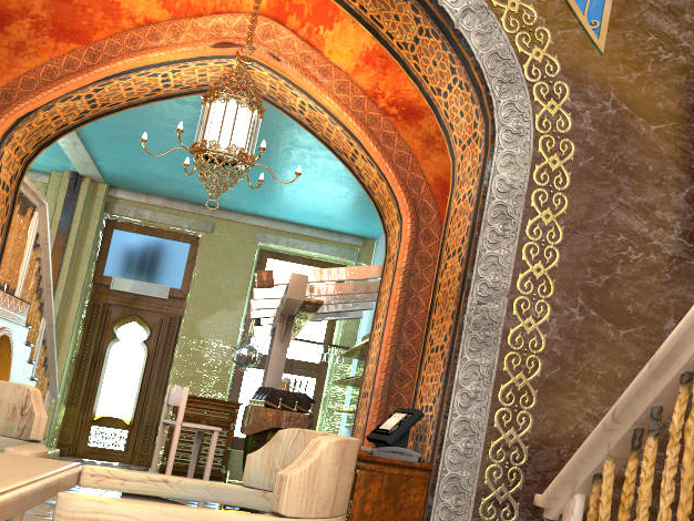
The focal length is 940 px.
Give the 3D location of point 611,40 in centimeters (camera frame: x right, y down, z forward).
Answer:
(169, -143, 600)

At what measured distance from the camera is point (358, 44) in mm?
9000

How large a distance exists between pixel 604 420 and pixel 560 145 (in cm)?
231

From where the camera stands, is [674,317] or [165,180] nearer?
[674,317]

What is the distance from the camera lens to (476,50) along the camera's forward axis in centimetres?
578

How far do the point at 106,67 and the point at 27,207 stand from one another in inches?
98.5

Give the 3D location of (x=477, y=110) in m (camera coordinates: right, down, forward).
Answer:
(0.83, -0.96, 6.06)

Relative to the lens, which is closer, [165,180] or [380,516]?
[380,516]

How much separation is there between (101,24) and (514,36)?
14.5ft

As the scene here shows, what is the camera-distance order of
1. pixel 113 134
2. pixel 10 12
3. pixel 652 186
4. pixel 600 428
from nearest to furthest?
pixel 600 428 → pixel 652 186 → pixel 10 12 → pixel 113 134

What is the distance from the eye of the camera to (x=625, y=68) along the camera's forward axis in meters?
5.98

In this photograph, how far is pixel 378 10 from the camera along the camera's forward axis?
659cm

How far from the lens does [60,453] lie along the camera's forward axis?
1597 centimetres

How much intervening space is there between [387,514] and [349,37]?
4984 millimetres

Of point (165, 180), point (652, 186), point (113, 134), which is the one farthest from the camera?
point (165, 180)

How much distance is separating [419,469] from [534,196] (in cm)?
180

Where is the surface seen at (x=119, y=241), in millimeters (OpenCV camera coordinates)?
(-3703, -298, 16589)

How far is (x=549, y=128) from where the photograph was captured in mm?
5856

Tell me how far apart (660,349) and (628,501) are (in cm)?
71

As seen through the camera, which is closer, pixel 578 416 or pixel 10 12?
pixel 578 416

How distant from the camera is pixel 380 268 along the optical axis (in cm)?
1013

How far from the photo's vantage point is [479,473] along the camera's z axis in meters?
5.49

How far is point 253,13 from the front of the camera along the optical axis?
321 inches
